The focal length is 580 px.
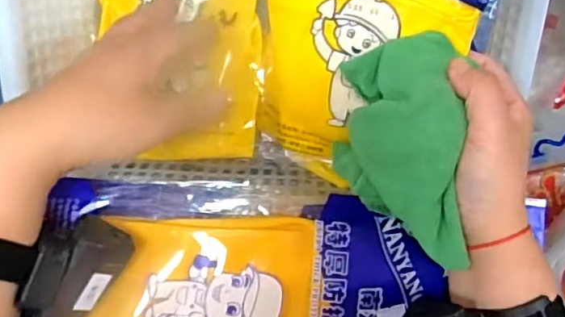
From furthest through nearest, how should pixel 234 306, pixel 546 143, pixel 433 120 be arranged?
pixel 546 143 > pixel 234 306 > pixel 433 120

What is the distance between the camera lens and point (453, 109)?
1.060 ft

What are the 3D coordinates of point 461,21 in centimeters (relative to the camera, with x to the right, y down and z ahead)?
(10.7, -8.1, 34.1)

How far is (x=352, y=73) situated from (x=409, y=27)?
1.68 inches

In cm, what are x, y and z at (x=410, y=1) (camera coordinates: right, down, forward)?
(7.4, -9.0, 33.2)

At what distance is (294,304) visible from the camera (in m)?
0.365

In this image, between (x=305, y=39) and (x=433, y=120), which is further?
(x=305, y=39)

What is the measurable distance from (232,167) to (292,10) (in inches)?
5.46

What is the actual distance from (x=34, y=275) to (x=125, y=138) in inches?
3.29

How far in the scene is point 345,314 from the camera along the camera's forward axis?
368 mm

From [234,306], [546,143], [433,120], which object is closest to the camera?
[433,120]

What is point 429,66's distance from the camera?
1.052 ft

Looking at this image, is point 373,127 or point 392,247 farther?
point 392,247

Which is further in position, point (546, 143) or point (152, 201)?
point (546, 143)

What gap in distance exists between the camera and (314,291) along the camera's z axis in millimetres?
365

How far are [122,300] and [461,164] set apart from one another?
0.218 m

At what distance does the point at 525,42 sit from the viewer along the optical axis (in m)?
0.379

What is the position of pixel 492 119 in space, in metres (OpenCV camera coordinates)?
(0.122, -0.023, 0.327)

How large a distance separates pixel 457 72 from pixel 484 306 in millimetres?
141

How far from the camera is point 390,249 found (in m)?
0.375

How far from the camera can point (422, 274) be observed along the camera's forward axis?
1.237ft

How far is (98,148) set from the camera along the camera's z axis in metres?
0.315

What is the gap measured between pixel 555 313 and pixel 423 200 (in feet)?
0.342
